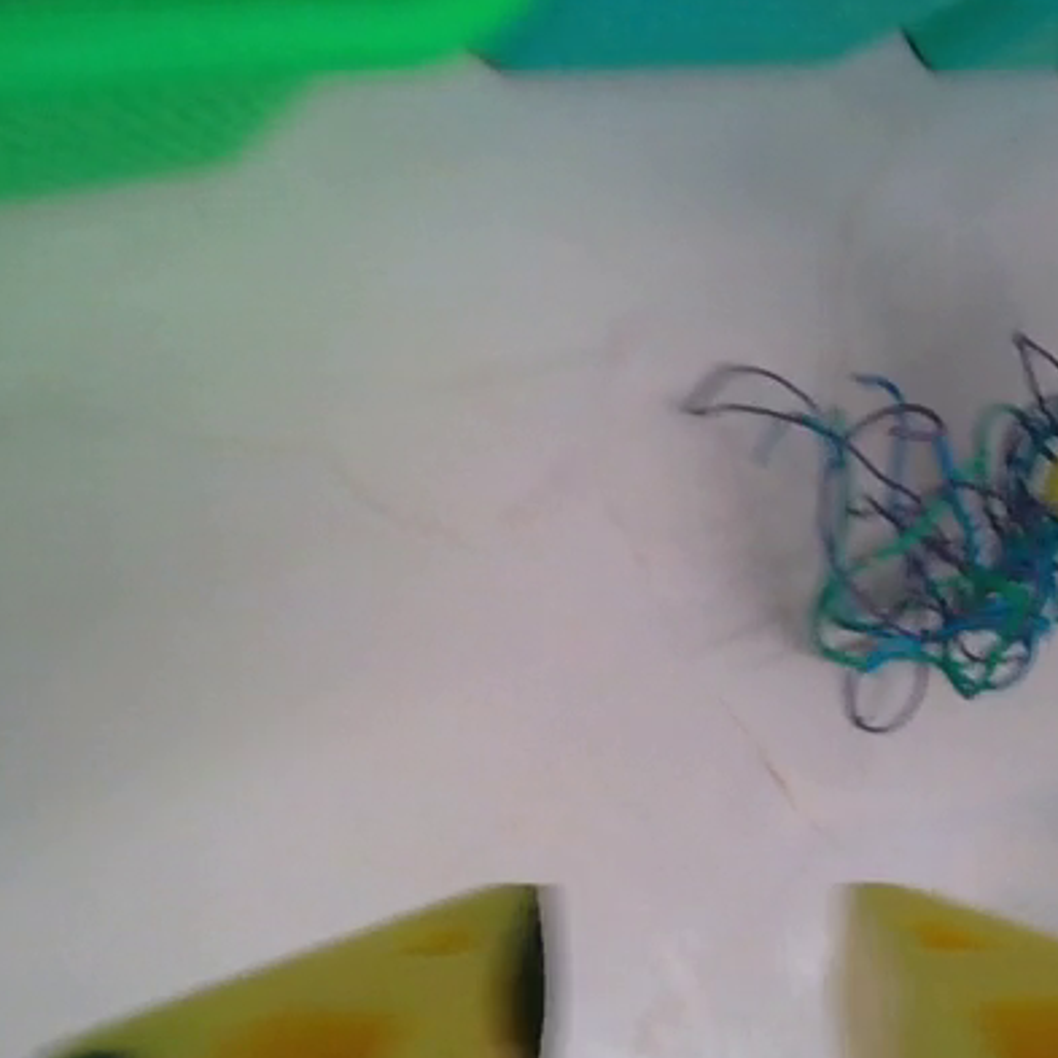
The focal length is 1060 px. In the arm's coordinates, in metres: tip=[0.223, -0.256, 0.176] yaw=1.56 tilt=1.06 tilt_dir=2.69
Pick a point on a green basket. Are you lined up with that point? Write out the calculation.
Green basket: pixel (12, 47)
Going straight down, the gripper lands at: (205, 1005)
Error right in the image ~ -0.074 m
Error up in the image ~ 0.115 m
Image right, in the arm's axes = (cos(yaw), sin(yaw)) = (cos(1.56), sin(1.56)) = (0.011, 1.000)
Image up, in the arm's axes = (-sin(yaw), cos(yaw)) = (-1.000, 0.011)
Move = error right * image right + error up * image up = -0.074 * (0.011, 1.000) + 0.115 * (-1.000, 0.011) = (-0.116, -0.073) m
Goal = tip + move = (0.223, -0.256) + (-0.116, -0.073) = (0.107, -0.329) m
Distance to move = sqrt((-0.116)**2 + (-0.073)**2) = 0.137 m
Lined up (within 0.02 m)? 0.137 >= 0.02, so no
